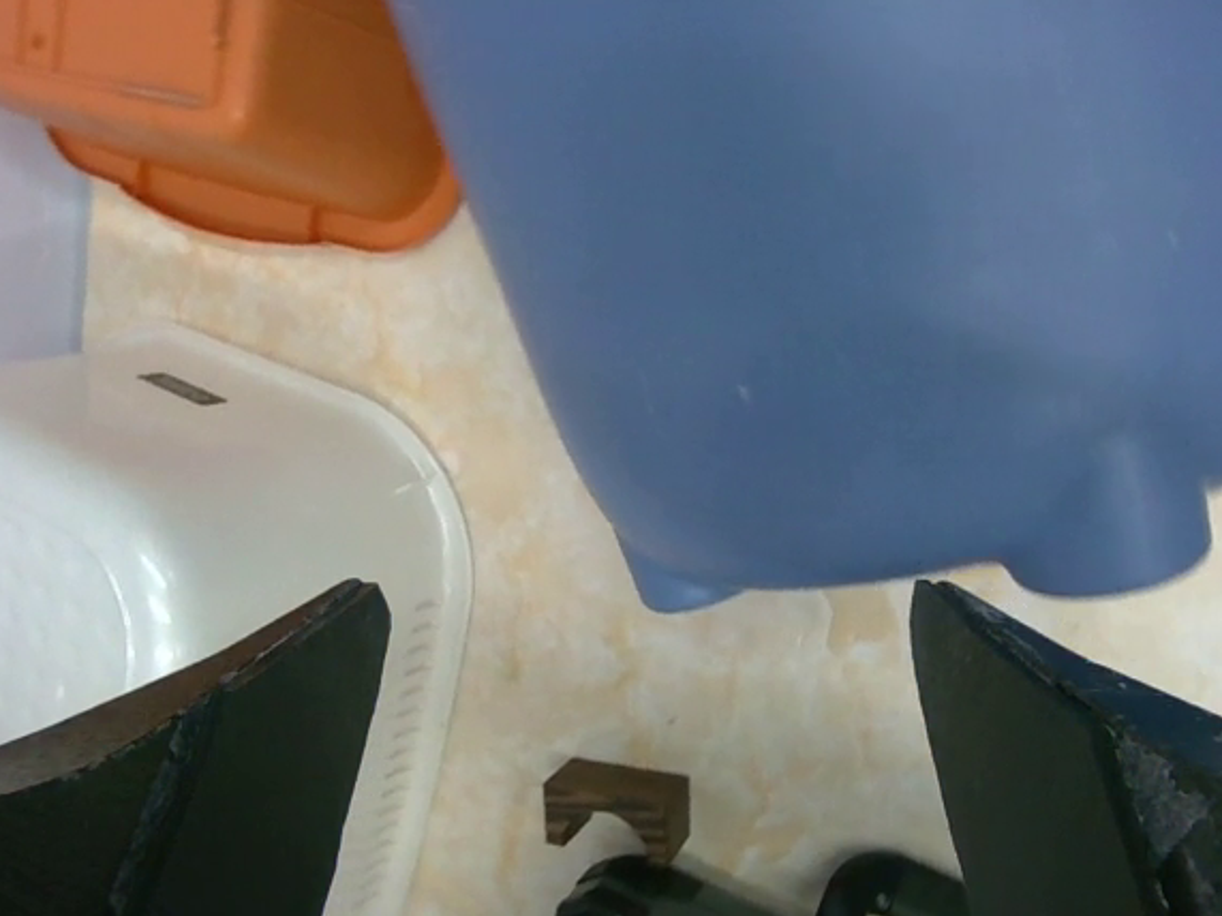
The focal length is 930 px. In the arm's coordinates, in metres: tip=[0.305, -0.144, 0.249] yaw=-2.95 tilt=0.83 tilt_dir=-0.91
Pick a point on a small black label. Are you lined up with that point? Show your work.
Small black label: at (159, 379)
Where the gripper would land if lowered vertically: (756, 544)
Gap right in the image ≈ -0.337 m
Gap up in the image ≈ 0.025 m
Image right, in the arm's axes = (cos(yaw), sin(yaw)) = (cos(-2.95), sin(-2.95)) = (-0.982, -0.190)
Image up, in the arm's axes = (-sin(yaw), cos(yaw)) = (0.190, -0.982)
Move = gap right × image right + gap up × image up = -0.337 × (-0.982, -0.190) + 0.025 × (0.190, -0.982) = (0.336, 0.039) m
Target = tip + move = (0.305, -0.144) + (0.336, 0.039) = (0.641, -0.105) m
Length of the move = √(0.336² + 0.039²) = 0.338 m
Lined up (within 0.02 m)? 0.338 ≥ 0.02, so no
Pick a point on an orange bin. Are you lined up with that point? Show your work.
Orange bin: at (217, 86)
Where the gripper would land if lowered vertically: (756, 544)
Gap right in the image ≈ -0.231 m
Gap up in the image ≈ 0.134 m
Image right, in the arm's axes = (cos(yaw), sin(yaw)) = (cos(-2.95), sin(-2.95)) = (-0.982, -0.190)
Image up, in the arm's axes = (-sin(yaw), cos(yaw)) = (0.190, -0.982)
Move = gap right × image right + gap up × image up = -0.231 × (-0.982, -0.190) + 0.134 × (0.190, -0.982) = (0.252, -0.088) m
Target = tip + move = (0.305, -0.144) + (0.252, -0.088) = (0.557, -0.232) m
Length of the move = √(0.252² + (-0.088)²) = 0.267 m
Lined up (within 0.02 m)? 0.267 ≥ 0.02, so no
